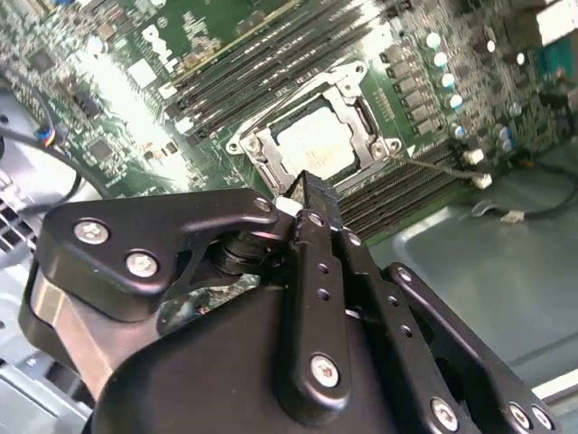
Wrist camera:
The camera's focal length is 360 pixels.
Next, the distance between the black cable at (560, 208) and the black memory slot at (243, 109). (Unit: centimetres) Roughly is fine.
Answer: 20 centimetres
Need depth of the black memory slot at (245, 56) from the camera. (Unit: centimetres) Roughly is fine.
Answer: 22 centimetres
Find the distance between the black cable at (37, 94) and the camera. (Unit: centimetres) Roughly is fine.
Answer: 22 centimetres
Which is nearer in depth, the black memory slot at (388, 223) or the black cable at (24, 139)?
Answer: the black cable
